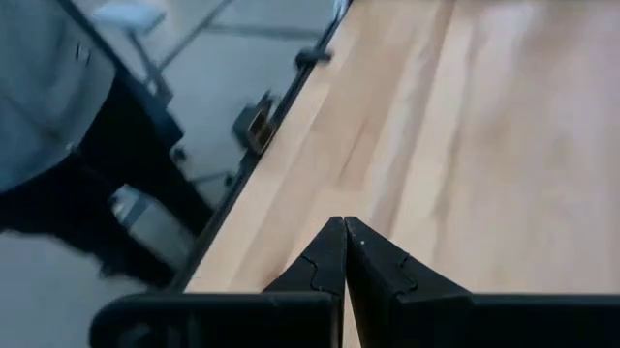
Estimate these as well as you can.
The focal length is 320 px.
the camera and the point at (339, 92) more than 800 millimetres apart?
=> No
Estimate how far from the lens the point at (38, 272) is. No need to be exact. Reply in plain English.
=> 1337 millimetres or so.
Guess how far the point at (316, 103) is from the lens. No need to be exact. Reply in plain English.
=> 455 millimetres, roughly.
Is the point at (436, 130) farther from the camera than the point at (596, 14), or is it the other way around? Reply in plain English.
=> It would be the point at (596, 14).
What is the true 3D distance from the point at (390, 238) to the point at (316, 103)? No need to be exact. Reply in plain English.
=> I'd say 228 millimetres.
